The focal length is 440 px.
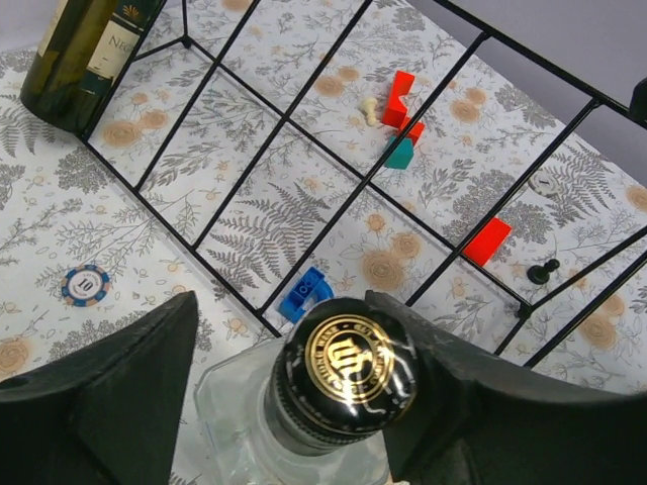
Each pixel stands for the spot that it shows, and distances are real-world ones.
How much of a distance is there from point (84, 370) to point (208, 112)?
46.5 cm

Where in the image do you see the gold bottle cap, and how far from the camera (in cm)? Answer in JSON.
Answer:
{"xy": [349, 361], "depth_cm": 8.7}

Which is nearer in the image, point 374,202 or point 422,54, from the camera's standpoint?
point 374,202

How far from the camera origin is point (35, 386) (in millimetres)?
64

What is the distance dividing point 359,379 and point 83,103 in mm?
422

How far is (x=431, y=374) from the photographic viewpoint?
0.290 ft

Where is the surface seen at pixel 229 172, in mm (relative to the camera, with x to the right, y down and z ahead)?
(-101, -75, 460)

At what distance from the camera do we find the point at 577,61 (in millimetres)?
589

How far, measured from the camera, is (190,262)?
39.6cm

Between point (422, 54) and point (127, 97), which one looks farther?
point (422, 54)

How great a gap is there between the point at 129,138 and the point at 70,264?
158mm

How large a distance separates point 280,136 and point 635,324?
1.378 ft

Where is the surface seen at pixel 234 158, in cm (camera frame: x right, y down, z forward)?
(-9.9, -9.2, 47.1)

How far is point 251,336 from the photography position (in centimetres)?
37.3

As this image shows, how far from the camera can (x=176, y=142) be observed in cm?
46.6

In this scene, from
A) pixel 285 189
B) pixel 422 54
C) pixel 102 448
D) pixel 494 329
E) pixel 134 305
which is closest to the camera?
pixel 102 448

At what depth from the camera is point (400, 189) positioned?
0.49m

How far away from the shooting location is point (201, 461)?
0.32 metres
